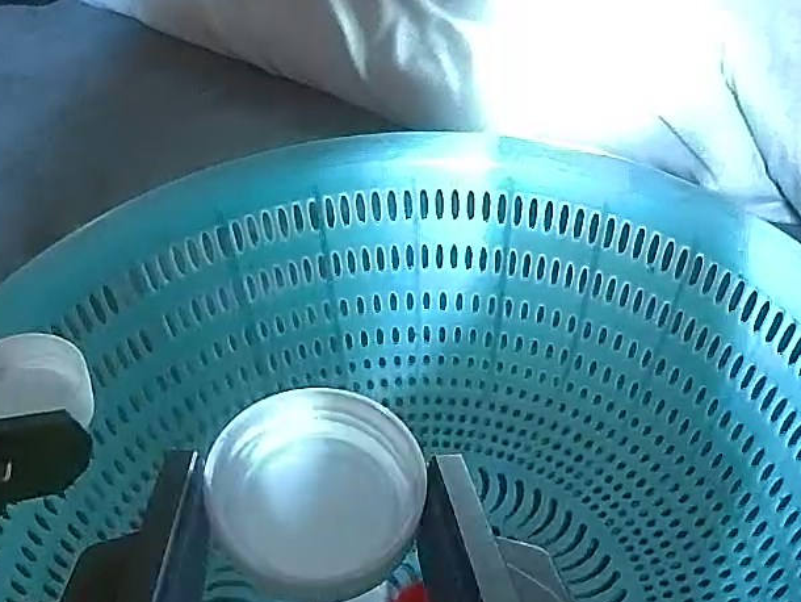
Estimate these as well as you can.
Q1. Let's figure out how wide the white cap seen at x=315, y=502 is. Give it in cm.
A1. 3.3 centimeters

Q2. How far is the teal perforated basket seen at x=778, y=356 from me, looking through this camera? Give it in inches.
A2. 10.5 inches

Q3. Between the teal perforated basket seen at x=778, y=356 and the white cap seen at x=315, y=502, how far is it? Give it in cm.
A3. 23.6 centimeters

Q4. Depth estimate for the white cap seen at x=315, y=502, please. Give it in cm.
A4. 11.3 centimeters

